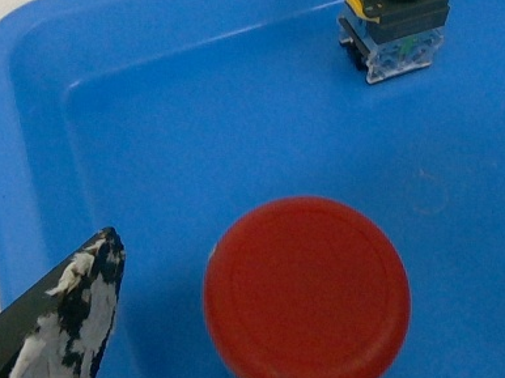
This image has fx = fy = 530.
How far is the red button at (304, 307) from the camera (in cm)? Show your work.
Real size ≈ 3.7 cm
Edge pixels: (222, 359), (395, 251)
Size in the image = √((395 - 222)² + (359 - 251)²) = 204 px
Depth = focal length × real size / size in the image = 530 × 3.7 / 204 = 9.6 cm
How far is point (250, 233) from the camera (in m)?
0.100
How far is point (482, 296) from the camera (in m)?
0.172
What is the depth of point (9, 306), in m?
0.075
